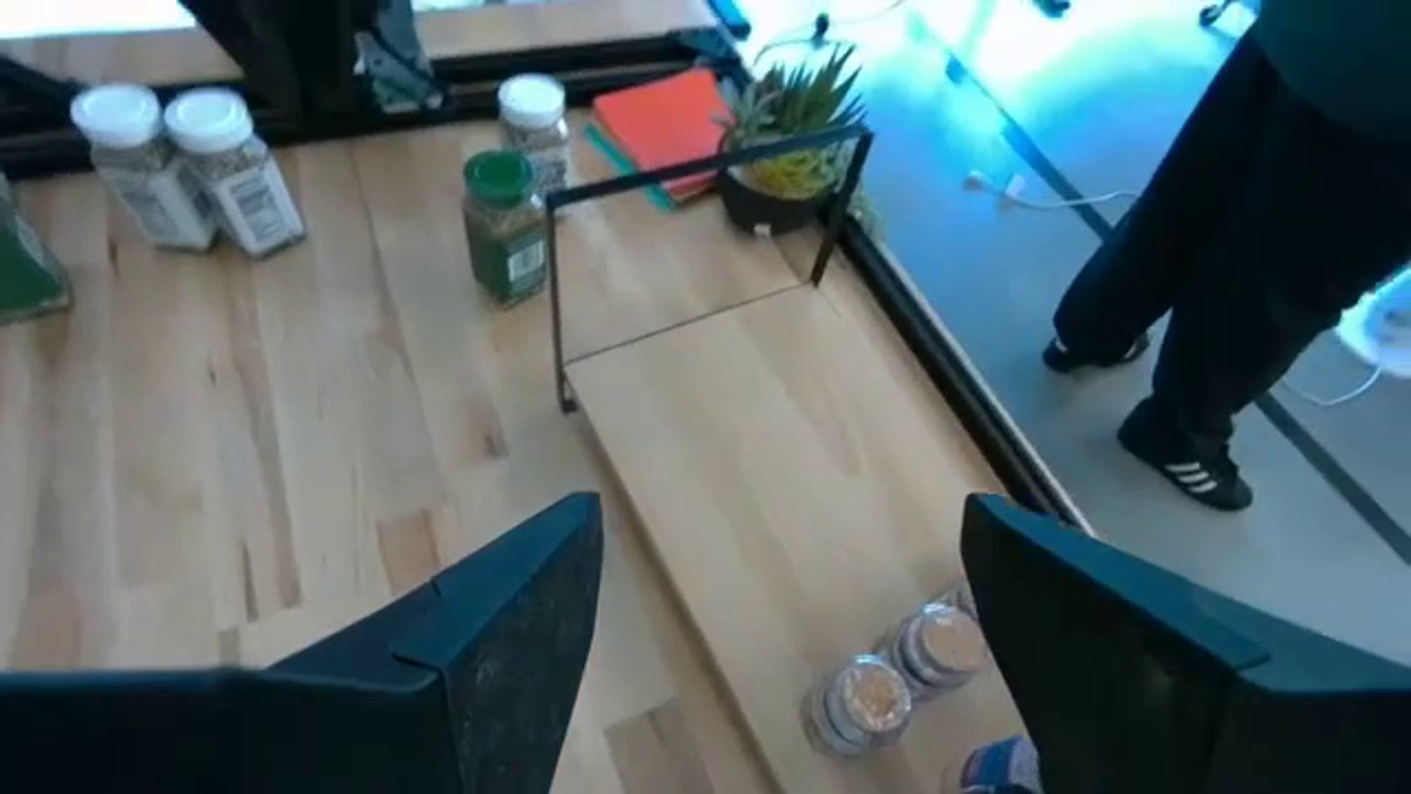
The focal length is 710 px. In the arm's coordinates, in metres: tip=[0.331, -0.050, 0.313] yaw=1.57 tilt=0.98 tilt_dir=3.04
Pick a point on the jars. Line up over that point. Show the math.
Jars: at (874, 702)
Where the gripper would land: (647, 787)
Error right in the picture ≈ 0.092 m
Error up in the picture ≈ 0.024 m
Picture right, in the arm's axes = (cos(yaw), sin(yaw)) = (cos(1.57), sin(1.57)) = (0.001, 1.000)
Picture up, in the arm's axes = (-sin(yaw), cos(yaw)) = (-1.000, 0.001)
Move = error right × picture right + error up × picture up = 0.092 × (0.001, 1.000) + 0.024 × (-1.000, 0.001) = (-0.024, 0.092) m
New position = tip + move = (0.331, -0.050) + (-0.024, 0.092) = (0.307, 0.042) m
Distance to move = √((-0.024)² + 0.092²) = 0.095 m
Lined up to begin with (within 0.02 m)? 0.095 ≥ 0.02, so no
